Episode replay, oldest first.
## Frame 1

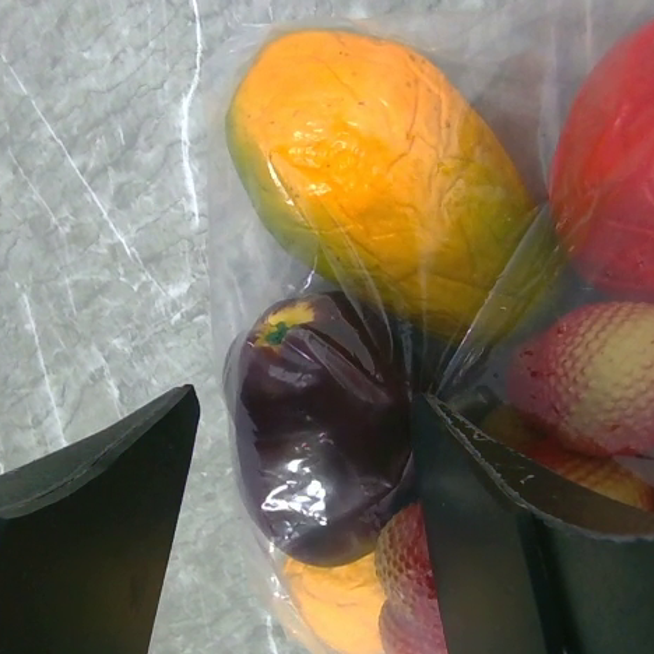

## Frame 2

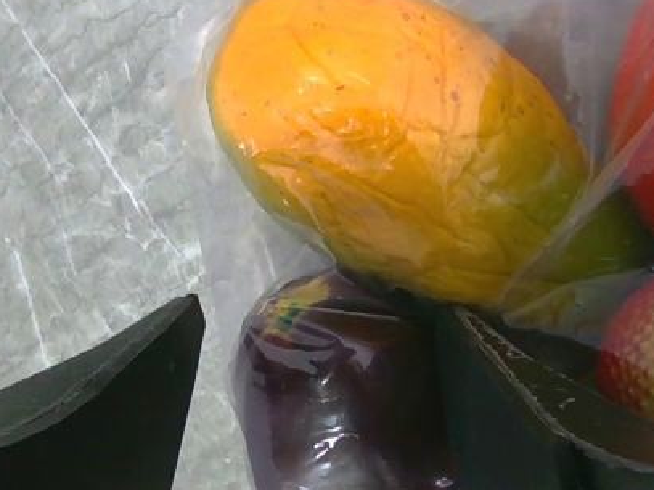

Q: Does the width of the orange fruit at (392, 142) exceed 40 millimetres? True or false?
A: True.
